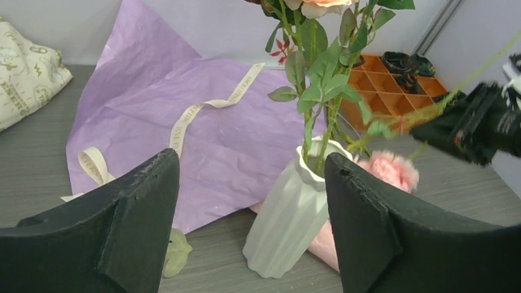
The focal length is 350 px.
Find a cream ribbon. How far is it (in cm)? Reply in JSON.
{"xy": [90, 157], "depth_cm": 55.4}
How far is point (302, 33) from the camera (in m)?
0.301
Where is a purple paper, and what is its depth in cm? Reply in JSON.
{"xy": [152, 78], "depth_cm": 75.0}
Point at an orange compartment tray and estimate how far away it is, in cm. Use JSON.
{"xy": [390, 101], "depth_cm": 90.0}
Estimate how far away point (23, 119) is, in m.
0.602
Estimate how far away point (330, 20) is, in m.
0.858
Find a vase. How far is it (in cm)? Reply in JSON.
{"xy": [292, 215], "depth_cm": 41.0}
